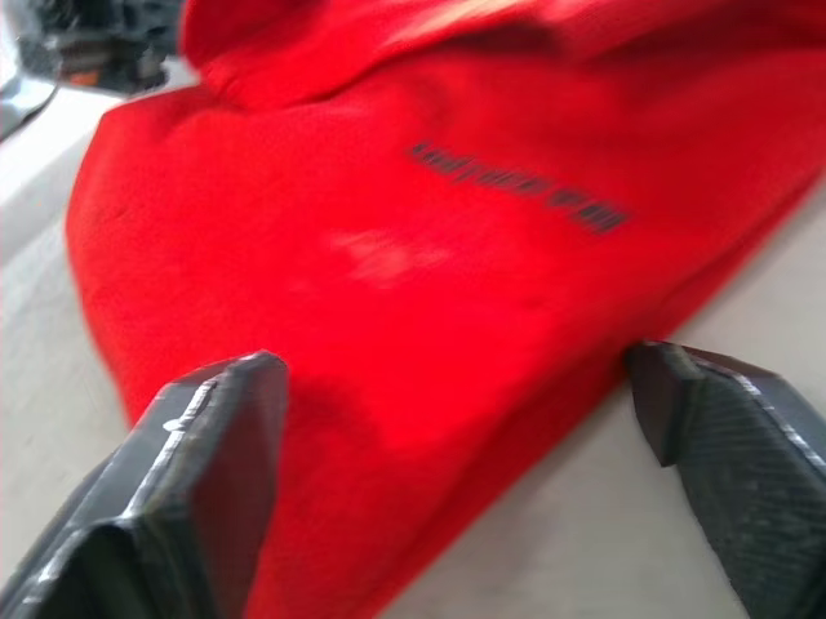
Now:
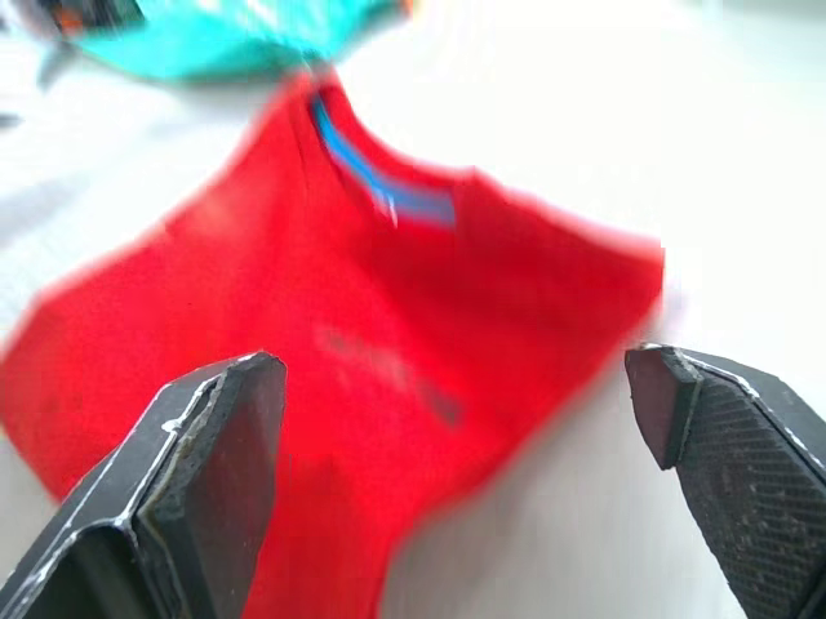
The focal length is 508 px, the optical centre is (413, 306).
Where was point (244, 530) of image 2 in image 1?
on the gripper
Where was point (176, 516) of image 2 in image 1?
on the gripper
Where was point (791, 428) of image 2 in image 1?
on the gripper
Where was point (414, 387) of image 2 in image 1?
moved
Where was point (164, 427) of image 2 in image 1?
on the gripper
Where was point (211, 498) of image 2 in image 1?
on the gripper
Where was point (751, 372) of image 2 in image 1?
on the gripper
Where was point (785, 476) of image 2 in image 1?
on the gripper
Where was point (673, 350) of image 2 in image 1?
on the gripper
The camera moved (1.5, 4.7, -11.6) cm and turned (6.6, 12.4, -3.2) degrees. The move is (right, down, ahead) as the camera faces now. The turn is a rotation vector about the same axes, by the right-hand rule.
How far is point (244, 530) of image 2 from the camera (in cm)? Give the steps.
Match in image 1: it moves with the camera, so can't triangulate
Depth ~ 7.3 cm
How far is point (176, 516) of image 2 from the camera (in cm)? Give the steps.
Match in image 1: it moves with the camera, so can't triangulate
Depth ~ 5.7 cm
